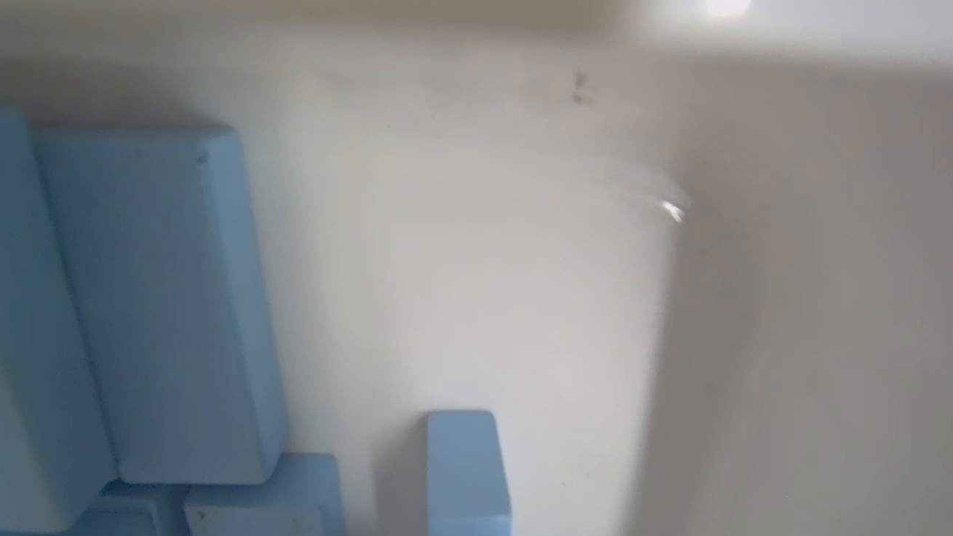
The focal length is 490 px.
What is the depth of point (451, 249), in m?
0.089
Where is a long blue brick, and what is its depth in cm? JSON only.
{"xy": [150, 193], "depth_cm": 7.4}
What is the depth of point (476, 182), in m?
0.084
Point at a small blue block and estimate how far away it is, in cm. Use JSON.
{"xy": [468, 489], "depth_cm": 8.7}
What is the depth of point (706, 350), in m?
0.100
